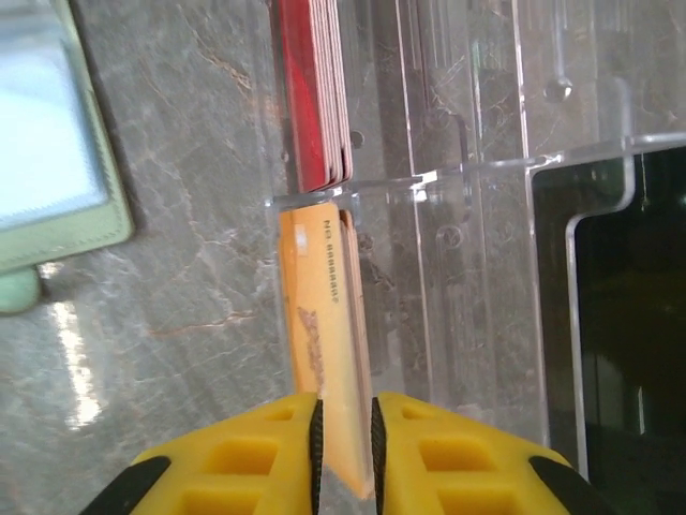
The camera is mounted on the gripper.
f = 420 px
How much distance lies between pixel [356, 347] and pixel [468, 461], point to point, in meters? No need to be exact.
0.06 m.
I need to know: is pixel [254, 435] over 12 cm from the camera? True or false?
False.
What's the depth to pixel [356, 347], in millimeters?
124 mm.
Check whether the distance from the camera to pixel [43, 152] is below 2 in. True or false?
False.
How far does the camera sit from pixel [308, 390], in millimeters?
153 mm.
